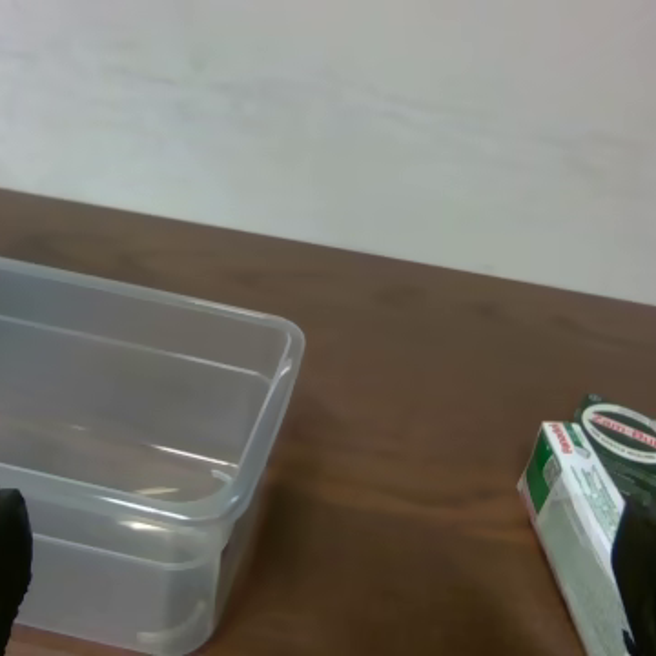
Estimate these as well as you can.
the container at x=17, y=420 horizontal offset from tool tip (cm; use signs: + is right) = -18
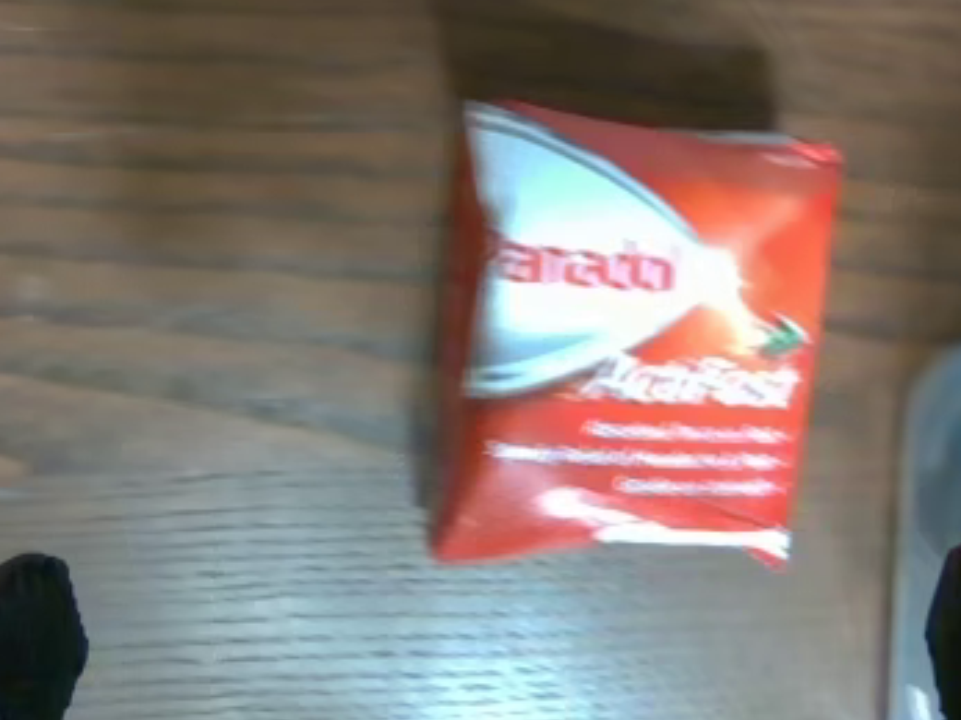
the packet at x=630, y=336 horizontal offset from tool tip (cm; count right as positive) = 3
